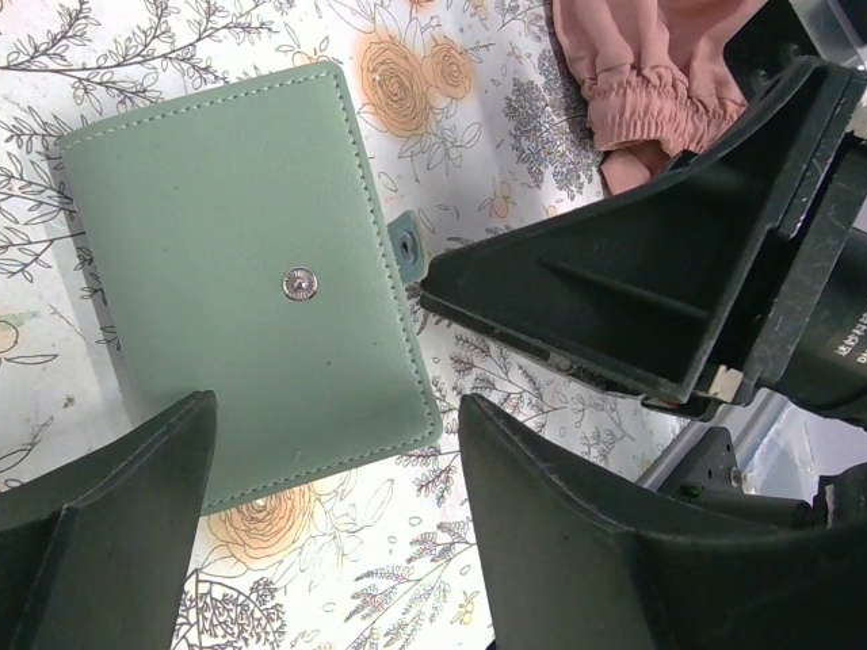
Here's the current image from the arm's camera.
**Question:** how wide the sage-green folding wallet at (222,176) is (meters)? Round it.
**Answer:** 0.07

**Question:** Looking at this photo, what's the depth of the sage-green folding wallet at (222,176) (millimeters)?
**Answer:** 144

